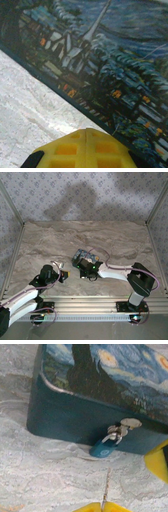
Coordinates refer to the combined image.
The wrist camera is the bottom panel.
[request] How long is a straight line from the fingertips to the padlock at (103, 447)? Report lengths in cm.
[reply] 9.5 centimetres
